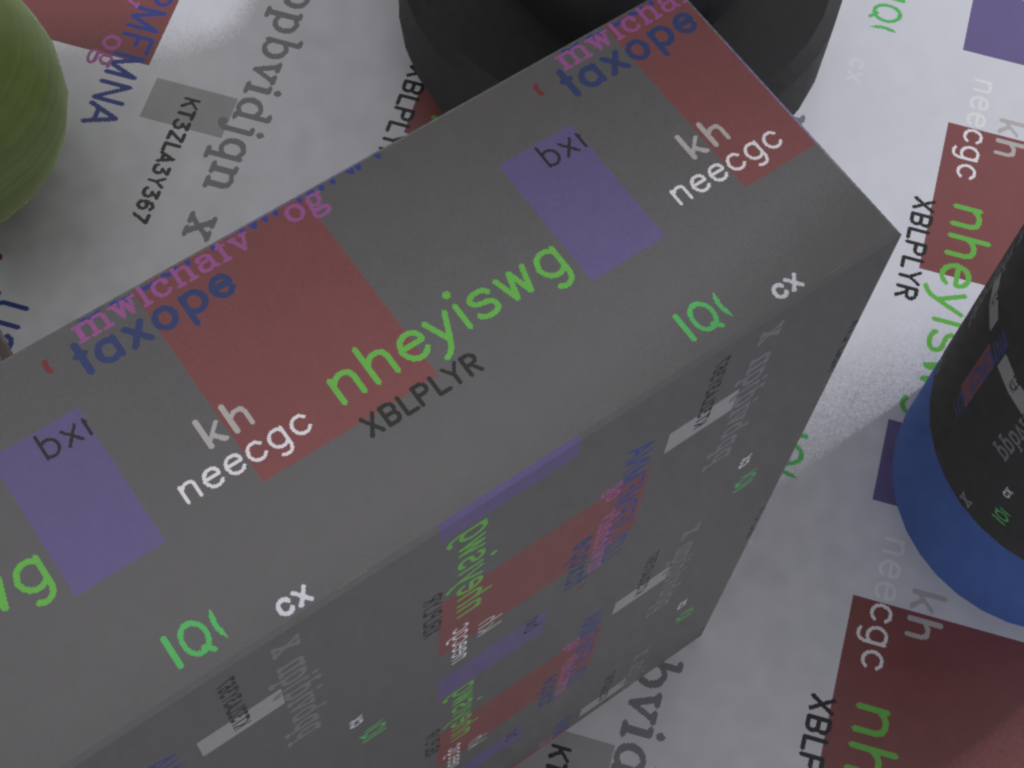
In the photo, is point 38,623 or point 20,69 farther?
point 20,69

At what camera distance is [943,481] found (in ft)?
1.442

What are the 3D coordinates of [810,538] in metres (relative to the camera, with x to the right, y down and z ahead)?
(0.085, 0.044, 0.472)

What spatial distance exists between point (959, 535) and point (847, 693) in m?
0.053

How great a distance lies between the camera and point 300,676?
25.2 centimetres

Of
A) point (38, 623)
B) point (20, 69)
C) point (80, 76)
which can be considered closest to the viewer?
point (38, 623)

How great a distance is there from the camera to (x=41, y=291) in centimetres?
49.5

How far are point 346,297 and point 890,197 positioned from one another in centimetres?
30.9

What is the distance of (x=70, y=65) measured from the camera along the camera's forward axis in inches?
20.86

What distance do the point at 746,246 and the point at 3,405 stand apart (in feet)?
0.375

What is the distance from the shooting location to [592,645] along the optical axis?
37.4 cm

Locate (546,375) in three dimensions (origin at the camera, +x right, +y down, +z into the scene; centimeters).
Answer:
(0.5, -0.1, 24.8)

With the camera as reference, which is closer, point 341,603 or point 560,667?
point 341,603

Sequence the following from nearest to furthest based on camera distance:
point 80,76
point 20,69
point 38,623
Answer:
point 38,623 → point 20,69 → point 80,76

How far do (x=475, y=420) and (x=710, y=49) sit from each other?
7.8 centimetres

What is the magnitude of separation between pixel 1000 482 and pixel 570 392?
0.200m

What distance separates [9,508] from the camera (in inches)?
9.27

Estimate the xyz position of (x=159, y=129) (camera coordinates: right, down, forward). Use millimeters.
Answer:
(-110, -80, 521)

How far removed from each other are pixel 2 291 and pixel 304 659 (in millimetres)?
284

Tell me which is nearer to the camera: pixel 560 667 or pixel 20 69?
pixel 560 667

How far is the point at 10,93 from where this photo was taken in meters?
0.453

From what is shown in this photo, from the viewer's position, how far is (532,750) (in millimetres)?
437

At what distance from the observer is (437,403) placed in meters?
0.245
